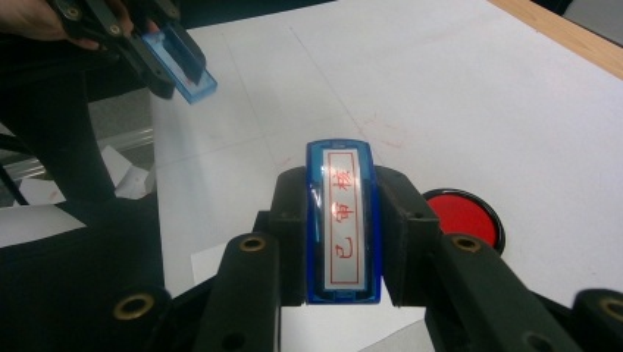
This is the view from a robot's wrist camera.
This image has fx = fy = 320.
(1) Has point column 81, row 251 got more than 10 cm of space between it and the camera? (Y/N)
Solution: Y
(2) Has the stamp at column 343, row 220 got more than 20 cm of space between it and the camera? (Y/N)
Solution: N
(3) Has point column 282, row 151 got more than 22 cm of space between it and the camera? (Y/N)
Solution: Y
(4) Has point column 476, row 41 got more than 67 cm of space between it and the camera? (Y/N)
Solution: N
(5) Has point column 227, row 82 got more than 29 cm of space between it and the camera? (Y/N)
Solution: Y
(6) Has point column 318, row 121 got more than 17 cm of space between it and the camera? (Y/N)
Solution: Y
